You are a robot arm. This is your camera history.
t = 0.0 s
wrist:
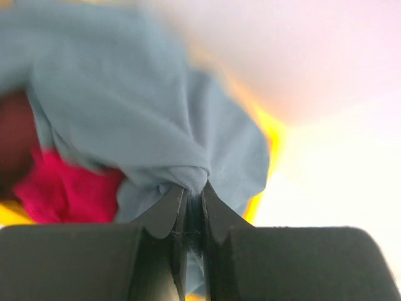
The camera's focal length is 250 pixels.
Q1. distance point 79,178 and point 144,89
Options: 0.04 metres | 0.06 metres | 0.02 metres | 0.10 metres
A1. 0.10 metres

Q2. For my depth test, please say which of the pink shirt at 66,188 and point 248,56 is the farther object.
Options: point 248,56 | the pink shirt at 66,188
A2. point 248,56

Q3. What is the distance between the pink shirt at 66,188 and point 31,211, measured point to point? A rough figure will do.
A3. 0.03 metres

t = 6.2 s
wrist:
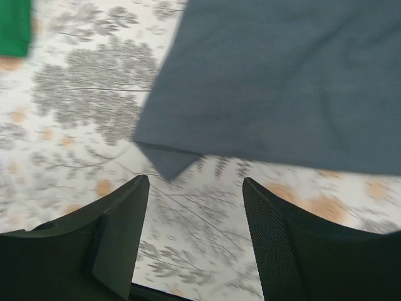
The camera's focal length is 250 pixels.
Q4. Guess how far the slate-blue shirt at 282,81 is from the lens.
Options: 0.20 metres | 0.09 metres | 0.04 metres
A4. 0.20 metres

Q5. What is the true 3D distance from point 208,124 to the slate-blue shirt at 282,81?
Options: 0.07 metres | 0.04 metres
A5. 0.07 metres

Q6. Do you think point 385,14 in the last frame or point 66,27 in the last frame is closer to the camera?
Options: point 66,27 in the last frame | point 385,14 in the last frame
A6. point 385,14 in the last frame

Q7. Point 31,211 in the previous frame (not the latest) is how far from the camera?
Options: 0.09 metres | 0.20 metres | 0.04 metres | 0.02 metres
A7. 0.20 metres

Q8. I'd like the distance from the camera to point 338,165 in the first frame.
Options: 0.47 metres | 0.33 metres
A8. 0.33 metres

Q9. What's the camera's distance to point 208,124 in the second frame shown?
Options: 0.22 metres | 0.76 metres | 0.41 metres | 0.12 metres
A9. 0.22 metres

